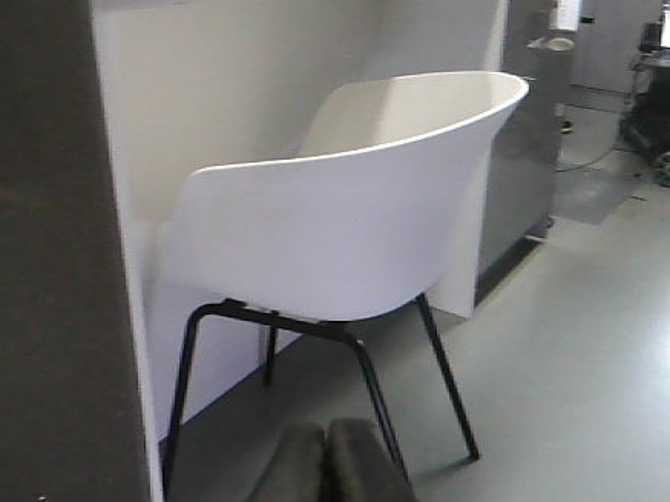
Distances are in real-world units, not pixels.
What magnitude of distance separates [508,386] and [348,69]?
32.17 inches

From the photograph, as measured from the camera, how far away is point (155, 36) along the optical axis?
124.2 centimetres

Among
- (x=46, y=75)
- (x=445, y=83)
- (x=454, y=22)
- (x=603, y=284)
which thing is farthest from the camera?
(x=603, y=284)

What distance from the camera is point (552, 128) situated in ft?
7.360

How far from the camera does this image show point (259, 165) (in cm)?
92.1

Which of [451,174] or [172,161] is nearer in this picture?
[451,174]

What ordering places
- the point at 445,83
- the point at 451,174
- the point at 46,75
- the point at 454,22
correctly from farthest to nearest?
1. the point at 454,22
2. the point at 445,83
3. the point at 451,174
4. the point at 46,75

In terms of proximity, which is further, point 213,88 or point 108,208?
point 213,88

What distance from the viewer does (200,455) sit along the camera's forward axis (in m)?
1.481

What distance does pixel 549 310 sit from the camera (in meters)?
2.062

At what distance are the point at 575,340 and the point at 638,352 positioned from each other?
14.8cm

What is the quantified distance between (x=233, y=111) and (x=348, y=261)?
57.3 cm

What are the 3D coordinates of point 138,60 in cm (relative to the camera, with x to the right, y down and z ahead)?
(-31.6, -30.6, 122.2)

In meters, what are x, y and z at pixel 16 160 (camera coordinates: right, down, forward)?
(-0.379, -0.108, 0.901)

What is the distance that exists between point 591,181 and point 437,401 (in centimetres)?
164.1

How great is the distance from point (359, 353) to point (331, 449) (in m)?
1.020

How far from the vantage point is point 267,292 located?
3.492ft

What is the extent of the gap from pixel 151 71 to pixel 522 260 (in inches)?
56.73

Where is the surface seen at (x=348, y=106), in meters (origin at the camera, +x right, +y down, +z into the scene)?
(0.025, -0.267, 1.404)

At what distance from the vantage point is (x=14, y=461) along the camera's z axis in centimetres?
119.5

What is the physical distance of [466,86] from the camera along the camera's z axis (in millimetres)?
1272

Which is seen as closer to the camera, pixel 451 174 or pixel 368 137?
pixel 451 174

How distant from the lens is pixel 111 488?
1.064m
